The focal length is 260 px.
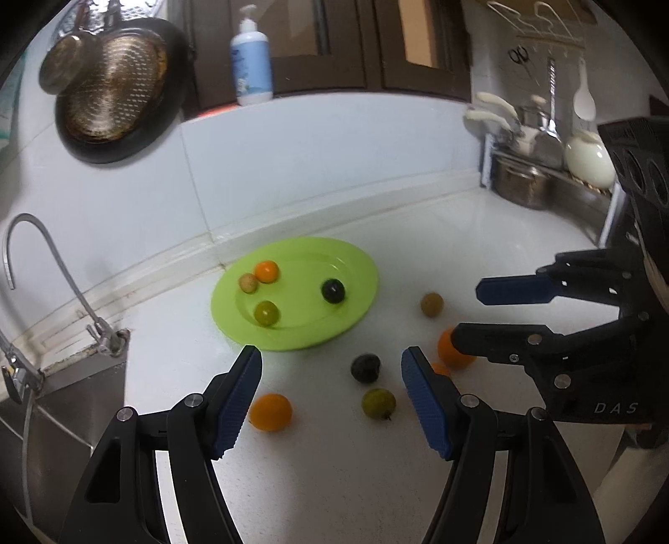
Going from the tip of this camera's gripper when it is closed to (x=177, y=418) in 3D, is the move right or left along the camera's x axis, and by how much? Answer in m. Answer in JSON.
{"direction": "left", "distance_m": 0.048}

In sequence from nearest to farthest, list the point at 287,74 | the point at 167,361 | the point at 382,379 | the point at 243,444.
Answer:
the point at 243,444 → the point at 382,379 → the point at 167,361 → the point at 287,74

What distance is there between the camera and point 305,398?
0.717 ft

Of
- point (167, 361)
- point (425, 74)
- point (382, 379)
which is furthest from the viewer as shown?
point (425, 74)

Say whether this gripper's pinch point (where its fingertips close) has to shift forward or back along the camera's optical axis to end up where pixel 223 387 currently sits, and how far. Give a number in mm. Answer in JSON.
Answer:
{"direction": "back", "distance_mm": 48}

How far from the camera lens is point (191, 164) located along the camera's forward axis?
311mm

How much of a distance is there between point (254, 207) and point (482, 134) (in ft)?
2.127

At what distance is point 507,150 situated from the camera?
0.501 meters

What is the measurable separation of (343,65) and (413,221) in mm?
353

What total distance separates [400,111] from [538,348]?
0.507 meters

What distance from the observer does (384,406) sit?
185 mm

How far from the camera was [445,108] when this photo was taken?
45.4 centimetres

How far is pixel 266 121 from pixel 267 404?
37.7cm

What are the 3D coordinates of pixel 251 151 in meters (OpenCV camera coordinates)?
(-0.123, -0.204, 0.347)

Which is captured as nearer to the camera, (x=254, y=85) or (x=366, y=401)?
(x=366, y=401)

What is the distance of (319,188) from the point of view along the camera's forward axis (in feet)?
1.434

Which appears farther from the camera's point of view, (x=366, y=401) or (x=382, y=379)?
(x=382, y=379)

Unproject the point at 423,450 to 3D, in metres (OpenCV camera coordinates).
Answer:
(0.074, 0.135, 0.166)

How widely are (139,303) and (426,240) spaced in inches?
20.09

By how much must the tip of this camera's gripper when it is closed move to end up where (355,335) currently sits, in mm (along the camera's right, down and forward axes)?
(26, 21, 142)

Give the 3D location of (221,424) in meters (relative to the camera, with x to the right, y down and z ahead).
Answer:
(-0.035, 0.044, 0.067)

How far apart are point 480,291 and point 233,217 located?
0.372 m

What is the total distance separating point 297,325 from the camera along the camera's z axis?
28.5 centimetres

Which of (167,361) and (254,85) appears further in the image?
(254,85)

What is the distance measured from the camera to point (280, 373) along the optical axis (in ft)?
0.796

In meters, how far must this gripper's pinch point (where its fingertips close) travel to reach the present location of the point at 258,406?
0.104

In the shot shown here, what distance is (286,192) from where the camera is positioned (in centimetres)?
41.2
